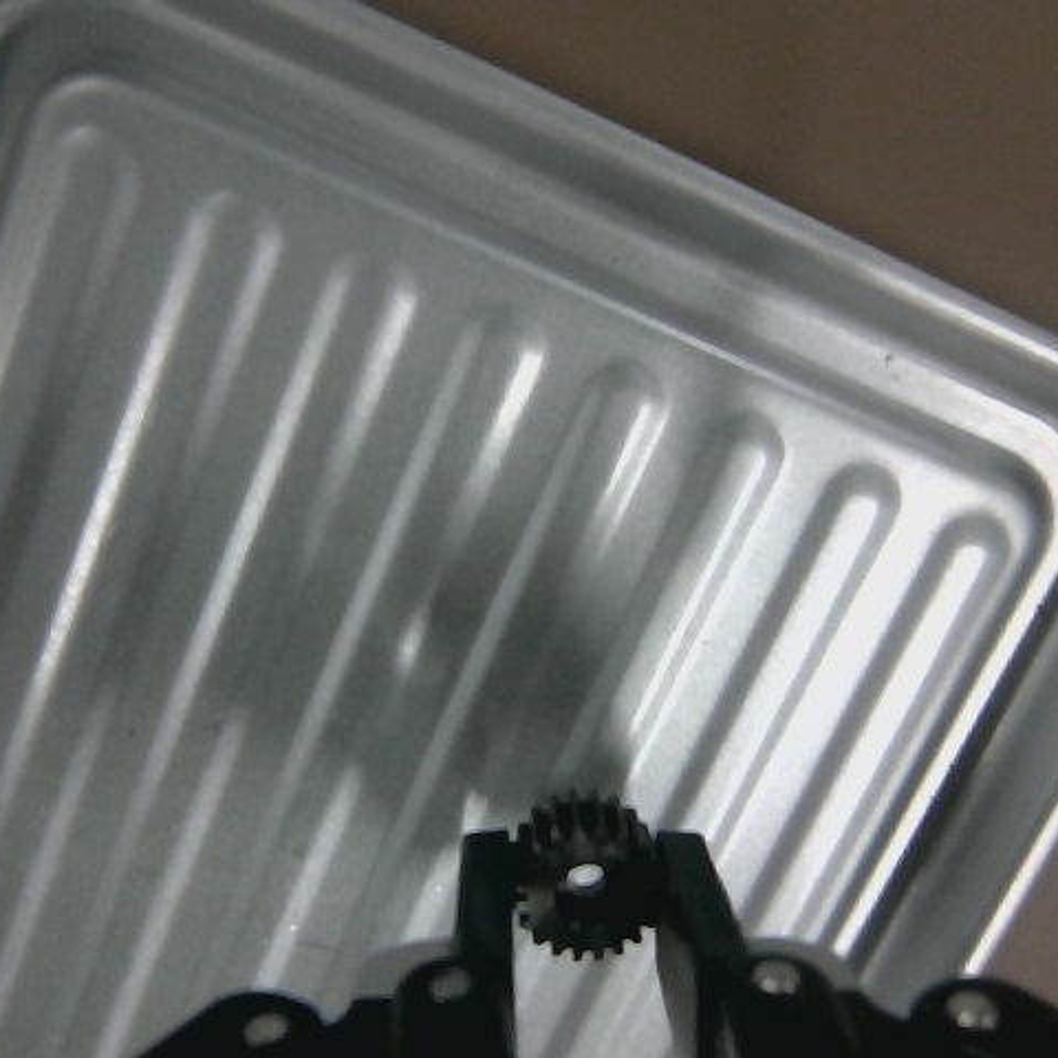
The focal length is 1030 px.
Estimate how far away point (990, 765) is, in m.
0.18
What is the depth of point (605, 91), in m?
0.15
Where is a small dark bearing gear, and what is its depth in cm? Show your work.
Pixel: (587, 891)
Opposite edges: (588, 796), (588, 951)
Size in pixels = 951 − 796 = 155 px
Actual size ≈ 2.1 cm
Distance from the camera = focal length × actual size / size in pixels = 1030 × 2.1 / 155 = 14.0 cm
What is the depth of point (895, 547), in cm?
16.9
